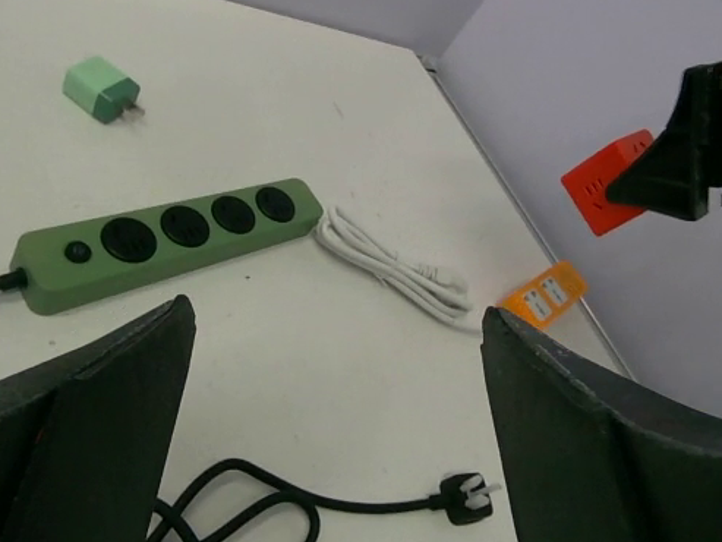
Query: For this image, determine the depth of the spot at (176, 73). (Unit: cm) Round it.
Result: 55 centimetres.
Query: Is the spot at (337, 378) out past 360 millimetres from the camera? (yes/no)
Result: Yes.
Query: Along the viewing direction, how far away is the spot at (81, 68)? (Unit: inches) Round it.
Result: 18 inches.
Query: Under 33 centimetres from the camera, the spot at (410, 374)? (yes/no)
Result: No.
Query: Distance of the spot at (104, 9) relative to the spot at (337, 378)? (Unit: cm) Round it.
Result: 42 centimetres.
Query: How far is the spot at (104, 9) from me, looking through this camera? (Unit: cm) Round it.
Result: 54 centimetres.
